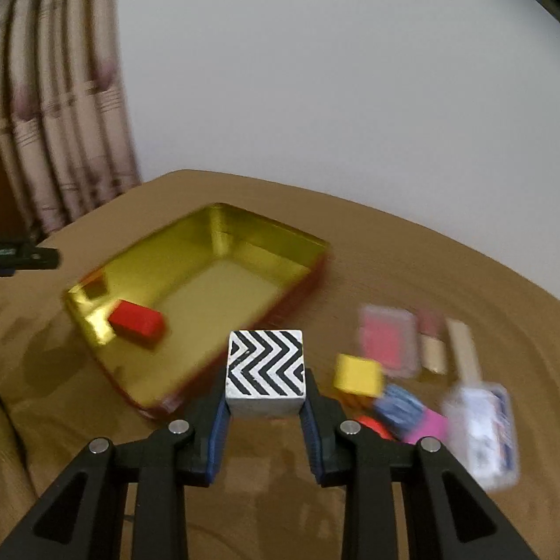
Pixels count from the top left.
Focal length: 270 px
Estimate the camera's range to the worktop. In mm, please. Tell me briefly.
321 mm or so.
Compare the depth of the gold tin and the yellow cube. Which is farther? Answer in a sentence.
It would be the gold tin.
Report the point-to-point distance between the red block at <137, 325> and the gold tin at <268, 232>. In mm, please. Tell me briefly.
Best guess: 192 mm.
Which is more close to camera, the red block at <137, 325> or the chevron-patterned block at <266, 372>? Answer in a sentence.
The chevron-patterned block is in front.
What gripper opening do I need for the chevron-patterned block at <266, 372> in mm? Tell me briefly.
31 mm or so.
